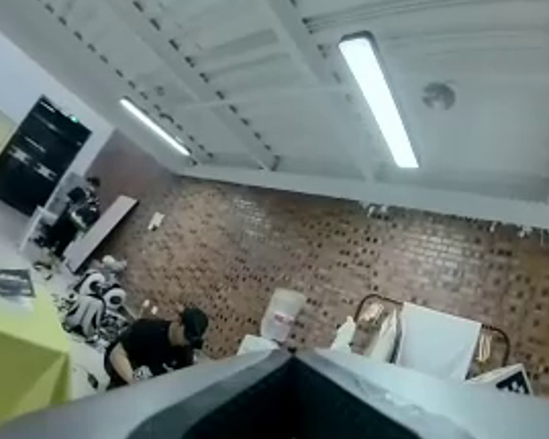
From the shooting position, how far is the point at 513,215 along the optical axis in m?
2.181

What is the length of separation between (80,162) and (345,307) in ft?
29.423

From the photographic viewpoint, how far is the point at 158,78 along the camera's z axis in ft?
11.470

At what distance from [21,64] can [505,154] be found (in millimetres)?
10022

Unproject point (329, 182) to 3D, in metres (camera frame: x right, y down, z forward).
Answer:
(0.617, -0.409, 3.402)

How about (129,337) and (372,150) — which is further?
(372,150)

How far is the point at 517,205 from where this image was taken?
219.8 cm

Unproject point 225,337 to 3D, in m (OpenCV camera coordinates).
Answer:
(-0.528, 1.278, 3.232)

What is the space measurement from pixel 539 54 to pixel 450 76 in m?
0.595

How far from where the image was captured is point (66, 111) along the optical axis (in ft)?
25.156

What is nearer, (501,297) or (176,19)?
(501,297)

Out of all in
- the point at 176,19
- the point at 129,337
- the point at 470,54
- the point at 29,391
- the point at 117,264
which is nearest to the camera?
the point at 29,391

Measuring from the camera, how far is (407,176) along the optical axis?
2.918m

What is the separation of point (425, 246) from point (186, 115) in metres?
3.432

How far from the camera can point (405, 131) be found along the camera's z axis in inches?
73.66

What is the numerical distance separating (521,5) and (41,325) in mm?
2561

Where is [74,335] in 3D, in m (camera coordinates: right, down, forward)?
(-1.934, 1.151, 2.657)

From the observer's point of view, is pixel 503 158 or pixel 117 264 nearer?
pixel 503 158

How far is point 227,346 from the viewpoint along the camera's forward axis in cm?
315.9

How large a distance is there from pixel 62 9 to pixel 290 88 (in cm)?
305.6

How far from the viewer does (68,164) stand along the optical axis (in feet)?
26.762

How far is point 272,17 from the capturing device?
1.729m

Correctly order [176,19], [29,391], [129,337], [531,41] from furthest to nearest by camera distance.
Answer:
1. [176,19]
2. [129,337]
3. [531,41]
4. [29,391]
